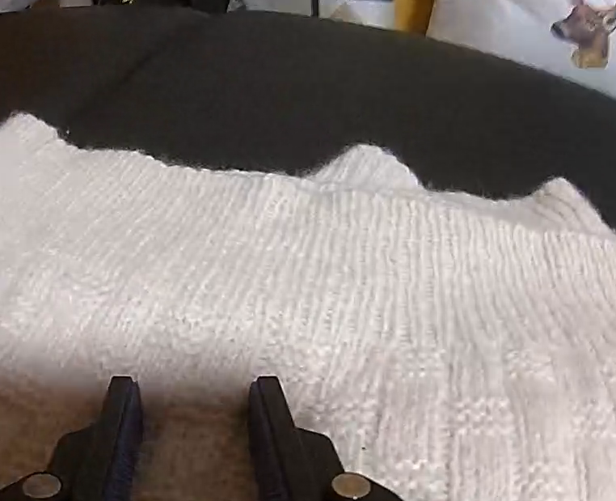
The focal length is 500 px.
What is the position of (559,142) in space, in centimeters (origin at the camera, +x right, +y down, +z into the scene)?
(17.1, -7.0, 29.8)

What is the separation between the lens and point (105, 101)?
310mm

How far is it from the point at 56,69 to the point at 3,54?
100 mm

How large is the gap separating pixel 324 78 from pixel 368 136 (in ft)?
0.24

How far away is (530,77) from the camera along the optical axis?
0.36 metres

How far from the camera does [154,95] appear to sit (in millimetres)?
313

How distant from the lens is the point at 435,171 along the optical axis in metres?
0.26

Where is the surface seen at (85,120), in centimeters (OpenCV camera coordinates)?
(-14.0, -8.6, 29.1)

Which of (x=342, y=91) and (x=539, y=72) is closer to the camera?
(x=342, y=91)

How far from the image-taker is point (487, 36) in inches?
27.15

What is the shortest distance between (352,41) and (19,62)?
291 mm

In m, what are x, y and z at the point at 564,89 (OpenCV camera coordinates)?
(0.217, -0.128, 0.357)

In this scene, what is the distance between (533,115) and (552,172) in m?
0.07

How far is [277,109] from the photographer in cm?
29.9

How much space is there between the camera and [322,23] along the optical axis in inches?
16.25

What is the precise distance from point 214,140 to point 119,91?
10.4 centimetres

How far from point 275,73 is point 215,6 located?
429 millimetres

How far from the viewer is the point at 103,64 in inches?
13.90

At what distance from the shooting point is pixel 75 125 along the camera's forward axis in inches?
11.32

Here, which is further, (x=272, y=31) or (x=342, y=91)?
(x=272, y=31)
